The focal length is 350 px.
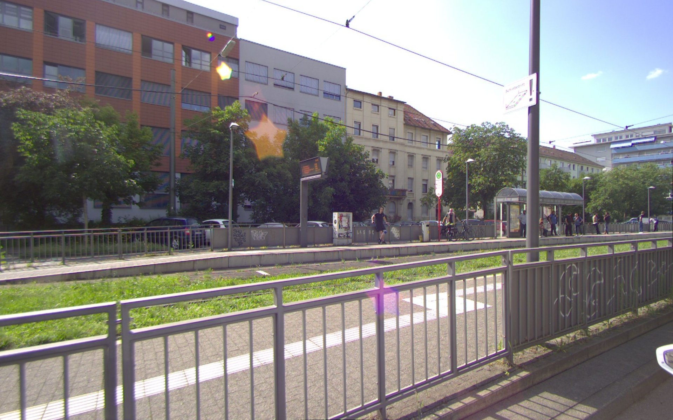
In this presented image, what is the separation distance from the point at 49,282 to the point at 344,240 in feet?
33.6

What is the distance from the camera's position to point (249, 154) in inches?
916

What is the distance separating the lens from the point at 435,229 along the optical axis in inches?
750

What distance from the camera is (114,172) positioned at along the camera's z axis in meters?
15.6

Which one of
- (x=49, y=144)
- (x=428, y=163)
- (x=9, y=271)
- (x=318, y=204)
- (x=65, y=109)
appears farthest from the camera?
(x=428, y=163)

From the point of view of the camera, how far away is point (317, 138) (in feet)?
91.2

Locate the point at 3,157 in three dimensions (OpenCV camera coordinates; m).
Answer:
(-17.77, -2.81, 18.27)

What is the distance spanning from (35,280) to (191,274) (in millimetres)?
3476

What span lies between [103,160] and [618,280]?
20.2m

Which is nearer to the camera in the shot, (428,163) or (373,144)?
(373,144)

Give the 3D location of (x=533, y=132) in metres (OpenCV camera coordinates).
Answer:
(1.95, -0.77, 3.47)

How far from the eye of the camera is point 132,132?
2208 centimetres

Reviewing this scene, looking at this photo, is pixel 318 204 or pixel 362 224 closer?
pixel 362 224

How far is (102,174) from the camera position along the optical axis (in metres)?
16.0

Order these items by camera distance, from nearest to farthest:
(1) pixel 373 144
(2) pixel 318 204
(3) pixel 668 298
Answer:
(3) pixel 668 298, (2) pixel 318 204, (1) pixel 373 144

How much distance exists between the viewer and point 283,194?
27.4m

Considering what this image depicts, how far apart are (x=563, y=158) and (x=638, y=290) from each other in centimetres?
8981

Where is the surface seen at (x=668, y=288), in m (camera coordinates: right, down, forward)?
(4.85, 1.08, 5.08)

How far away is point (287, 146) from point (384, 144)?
22.9 meters

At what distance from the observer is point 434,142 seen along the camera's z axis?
5885cm

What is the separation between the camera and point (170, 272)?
8.88 meters

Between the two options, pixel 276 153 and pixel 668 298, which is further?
pixel 276 153

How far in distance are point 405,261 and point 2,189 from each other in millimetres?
21032
